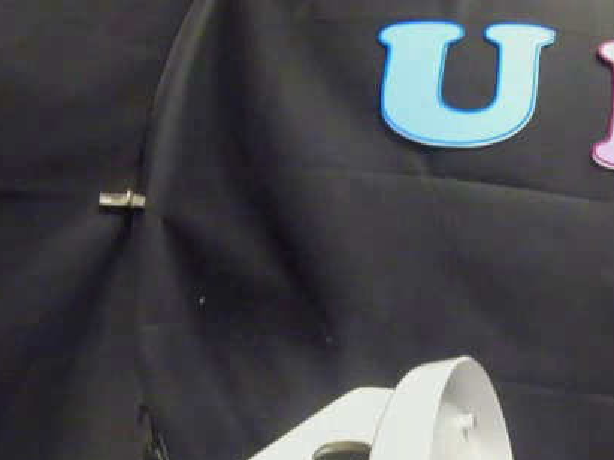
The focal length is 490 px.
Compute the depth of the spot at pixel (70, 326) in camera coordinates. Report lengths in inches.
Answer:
Looks like 39.3in.
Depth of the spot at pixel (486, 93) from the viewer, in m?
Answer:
Maybe 0.857m.
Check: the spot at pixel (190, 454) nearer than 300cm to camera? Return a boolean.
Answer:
True
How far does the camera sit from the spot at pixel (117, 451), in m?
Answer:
1.041m from the camera.
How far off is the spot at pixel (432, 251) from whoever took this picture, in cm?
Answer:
About 86.7cm.
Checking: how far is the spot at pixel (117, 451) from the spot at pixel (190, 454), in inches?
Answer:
approx 7.7in
